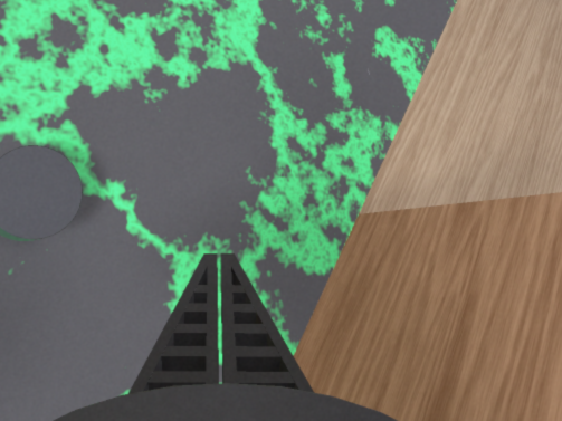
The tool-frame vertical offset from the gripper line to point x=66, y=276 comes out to 8cm down.
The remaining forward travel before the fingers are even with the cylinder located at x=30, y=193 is 8cm.
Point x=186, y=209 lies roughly 15cm from the fingertips.
